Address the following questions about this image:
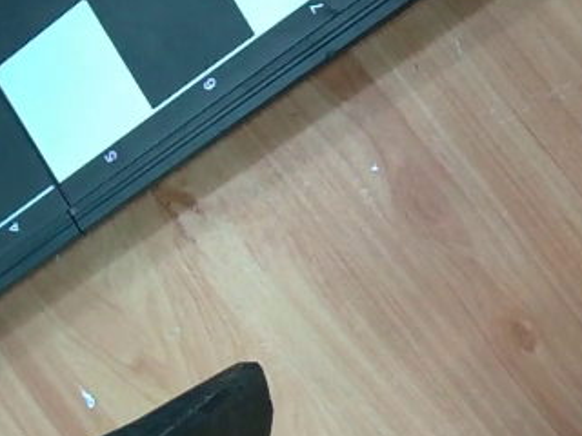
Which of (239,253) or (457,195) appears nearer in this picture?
(457,195)

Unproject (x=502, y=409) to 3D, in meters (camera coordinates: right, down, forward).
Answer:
(0.059, 0.054, 0.212)

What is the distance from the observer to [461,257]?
21.6cm

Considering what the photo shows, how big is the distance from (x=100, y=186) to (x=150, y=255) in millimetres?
30

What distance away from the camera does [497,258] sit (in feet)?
0.694

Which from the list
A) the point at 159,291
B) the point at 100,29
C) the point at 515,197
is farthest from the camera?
the point at 159,291

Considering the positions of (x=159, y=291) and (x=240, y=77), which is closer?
(x=240, y=77)

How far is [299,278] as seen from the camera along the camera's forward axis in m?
0.235

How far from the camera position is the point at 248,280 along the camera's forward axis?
24.1cm

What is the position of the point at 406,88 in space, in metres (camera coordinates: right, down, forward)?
(0.032, -0.036, 0.220)

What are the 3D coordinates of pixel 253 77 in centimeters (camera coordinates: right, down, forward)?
(-0.8, -3.6, 21.4)

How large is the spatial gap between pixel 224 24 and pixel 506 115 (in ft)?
0.254

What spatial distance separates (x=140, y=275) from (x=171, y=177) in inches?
1.26

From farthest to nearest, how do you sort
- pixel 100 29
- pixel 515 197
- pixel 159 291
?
pixel 159 291
pixel 100 29
pixel 515 197

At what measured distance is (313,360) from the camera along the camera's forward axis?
234 millimetres

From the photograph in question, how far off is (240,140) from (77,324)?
8.0cm

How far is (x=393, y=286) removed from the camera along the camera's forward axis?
224 millimetres

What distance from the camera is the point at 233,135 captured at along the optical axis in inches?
9.47

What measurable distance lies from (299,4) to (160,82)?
4.3 centimetres

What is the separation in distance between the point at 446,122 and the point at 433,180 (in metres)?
0.016

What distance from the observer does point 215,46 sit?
21.8cm

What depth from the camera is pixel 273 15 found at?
0.694 feet
